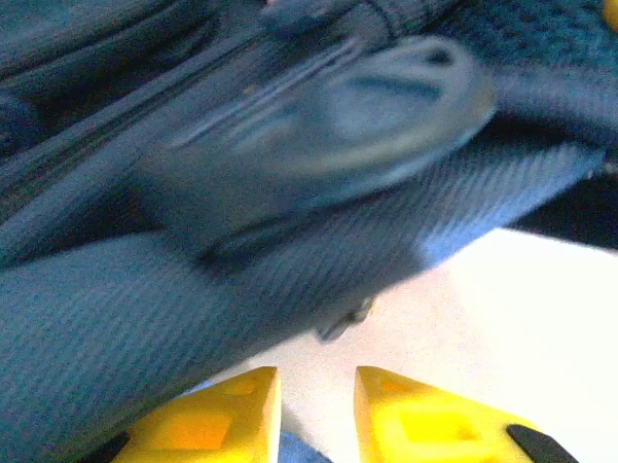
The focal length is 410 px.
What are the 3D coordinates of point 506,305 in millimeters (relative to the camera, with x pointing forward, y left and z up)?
(275, -136, -50)

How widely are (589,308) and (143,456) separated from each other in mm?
322

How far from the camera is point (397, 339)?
25.3cm

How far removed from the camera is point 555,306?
0.925 feet

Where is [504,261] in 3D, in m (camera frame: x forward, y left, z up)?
(0.284, -0.138, -0.022)

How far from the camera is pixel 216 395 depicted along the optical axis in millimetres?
76

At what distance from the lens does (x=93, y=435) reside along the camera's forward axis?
0.051m

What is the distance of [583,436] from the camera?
0.259 m

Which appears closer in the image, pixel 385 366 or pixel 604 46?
pixel 604 46

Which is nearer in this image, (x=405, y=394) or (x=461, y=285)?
(x=405, y=394)

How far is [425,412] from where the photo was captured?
71mm

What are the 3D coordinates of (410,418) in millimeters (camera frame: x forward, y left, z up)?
(72, -18, -34)

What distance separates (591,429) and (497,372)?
0.075m

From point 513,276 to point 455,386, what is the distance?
0.089 metres

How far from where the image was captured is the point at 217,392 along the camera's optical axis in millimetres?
77

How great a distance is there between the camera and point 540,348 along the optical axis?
27.1cm

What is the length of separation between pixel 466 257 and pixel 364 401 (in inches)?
8.85

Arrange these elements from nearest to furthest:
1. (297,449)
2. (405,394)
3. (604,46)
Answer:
(604,46), (405,394), (297,449)

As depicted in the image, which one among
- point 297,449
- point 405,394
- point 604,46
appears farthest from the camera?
point 297,449

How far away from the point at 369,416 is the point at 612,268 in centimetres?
31.7

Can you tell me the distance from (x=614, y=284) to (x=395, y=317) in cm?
17.8

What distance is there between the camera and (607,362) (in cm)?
27.7

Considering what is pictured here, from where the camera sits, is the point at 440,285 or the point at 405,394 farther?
the point at 440,285
